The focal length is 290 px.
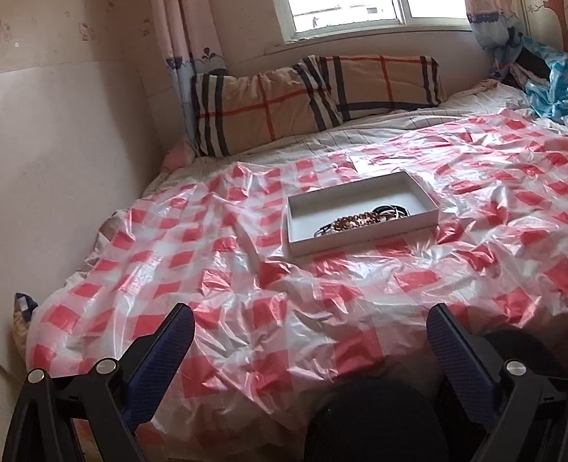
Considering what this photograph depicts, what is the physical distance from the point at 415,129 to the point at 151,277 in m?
1.040

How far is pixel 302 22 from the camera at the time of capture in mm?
1318

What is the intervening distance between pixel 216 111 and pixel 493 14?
152.1 cm

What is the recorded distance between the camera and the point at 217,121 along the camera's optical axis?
1169 millimetres

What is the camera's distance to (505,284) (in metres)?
0.315

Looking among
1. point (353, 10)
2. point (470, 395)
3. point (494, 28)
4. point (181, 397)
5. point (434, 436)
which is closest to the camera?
point (470, 395)

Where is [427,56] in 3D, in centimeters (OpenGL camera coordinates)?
(72.6, 91.3, -116.5)

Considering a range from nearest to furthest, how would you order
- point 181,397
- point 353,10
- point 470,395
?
point 470,395 < point 181,397 < point 353,10

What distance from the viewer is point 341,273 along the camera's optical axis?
463 mm

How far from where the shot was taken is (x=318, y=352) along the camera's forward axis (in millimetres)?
328

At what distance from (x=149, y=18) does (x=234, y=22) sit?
470 millimetres

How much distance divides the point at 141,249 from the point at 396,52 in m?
1.408

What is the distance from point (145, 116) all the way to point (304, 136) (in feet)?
2.755

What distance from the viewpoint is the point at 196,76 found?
3.726ft

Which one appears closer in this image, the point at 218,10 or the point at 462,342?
the point at 462,342

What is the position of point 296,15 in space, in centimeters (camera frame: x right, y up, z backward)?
(4.5, 120.8, -129.8)

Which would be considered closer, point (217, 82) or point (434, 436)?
point (434, 436)

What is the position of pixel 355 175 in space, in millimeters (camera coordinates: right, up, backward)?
(201, 157, -790)

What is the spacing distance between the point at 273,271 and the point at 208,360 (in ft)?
0.675

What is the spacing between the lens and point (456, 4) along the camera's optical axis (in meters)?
1.086

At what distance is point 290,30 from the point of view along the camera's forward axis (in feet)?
4.124

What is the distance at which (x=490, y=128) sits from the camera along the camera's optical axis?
0.781m

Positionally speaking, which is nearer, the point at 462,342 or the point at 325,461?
the point at 462,342
